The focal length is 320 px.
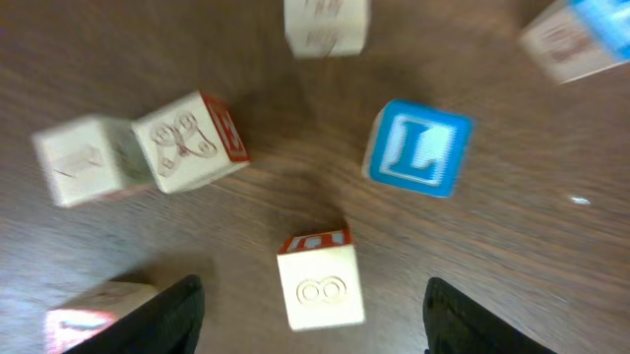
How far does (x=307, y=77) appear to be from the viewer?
0.149 meters

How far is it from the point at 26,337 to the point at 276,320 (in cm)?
13.6

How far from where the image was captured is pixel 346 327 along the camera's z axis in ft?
0.504

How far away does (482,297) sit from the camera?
14.8 centimetres

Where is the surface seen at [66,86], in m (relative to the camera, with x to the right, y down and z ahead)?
(-0.124, -0.045, 0.159)

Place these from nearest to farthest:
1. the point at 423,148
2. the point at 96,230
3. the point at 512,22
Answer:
the point at 423,148
the point at 512,22
the point at 96,230

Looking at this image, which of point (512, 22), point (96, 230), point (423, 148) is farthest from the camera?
point (96, 230)

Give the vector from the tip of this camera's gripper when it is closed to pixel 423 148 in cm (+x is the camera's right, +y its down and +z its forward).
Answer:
(4.1, -4.5, 2.1)

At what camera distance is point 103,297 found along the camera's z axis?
0.145 meters

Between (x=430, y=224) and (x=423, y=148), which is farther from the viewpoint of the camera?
(x=430, y=224)

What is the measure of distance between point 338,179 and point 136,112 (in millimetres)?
105

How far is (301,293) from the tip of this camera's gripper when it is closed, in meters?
0.030

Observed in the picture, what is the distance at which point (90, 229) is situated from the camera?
162 mm

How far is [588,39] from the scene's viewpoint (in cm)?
11.4

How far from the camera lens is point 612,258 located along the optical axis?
14.2 centimetres

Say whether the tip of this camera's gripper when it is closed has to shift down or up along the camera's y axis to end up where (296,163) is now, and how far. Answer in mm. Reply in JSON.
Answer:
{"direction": "up", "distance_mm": 41}

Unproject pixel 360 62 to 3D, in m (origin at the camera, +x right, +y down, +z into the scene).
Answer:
(0.022, -0.052, 0.147)

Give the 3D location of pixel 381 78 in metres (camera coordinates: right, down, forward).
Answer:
(0.032, -0.045, 0.146)

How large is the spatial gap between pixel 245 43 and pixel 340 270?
0.111 meters

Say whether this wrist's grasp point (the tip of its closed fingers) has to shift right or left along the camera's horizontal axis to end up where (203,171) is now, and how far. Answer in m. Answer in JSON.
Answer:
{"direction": "left", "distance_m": 0.042}

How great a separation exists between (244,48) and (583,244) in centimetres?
17.9

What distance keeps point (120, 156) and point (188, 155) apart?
3.2cm

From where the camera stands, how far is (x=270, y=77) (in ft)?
0.494

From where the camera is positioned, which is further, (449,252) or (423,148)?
(449,252)

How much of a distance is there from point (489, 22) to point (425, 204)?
86mm

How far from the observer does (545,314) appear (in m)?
0.146

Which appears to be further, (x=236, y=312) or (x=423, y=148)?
(x=236, y=312)
